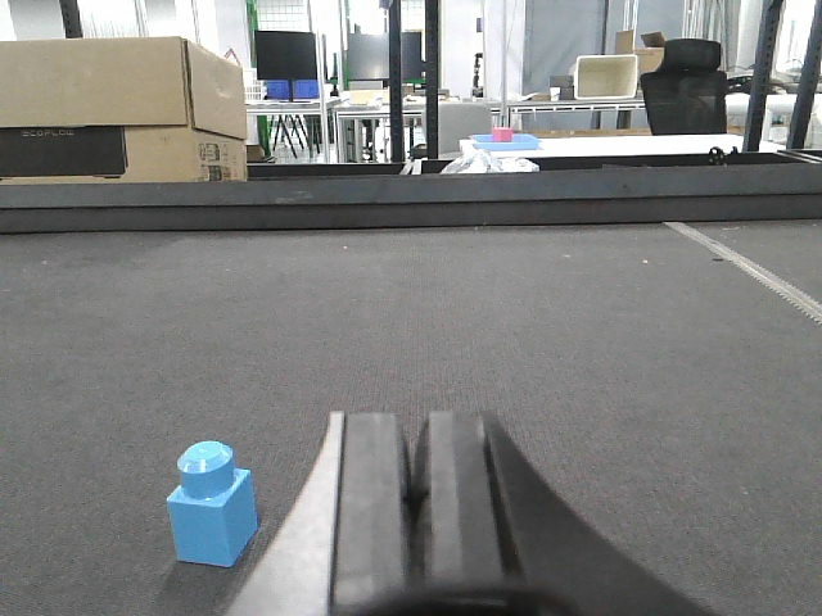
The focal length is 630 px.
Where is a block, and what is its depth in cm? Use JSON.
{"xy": [212, 507], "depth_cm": 31.8}
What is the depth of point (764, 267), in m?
0.746
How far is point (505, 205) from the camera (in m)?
0.984
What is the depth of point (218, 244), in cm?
96.4
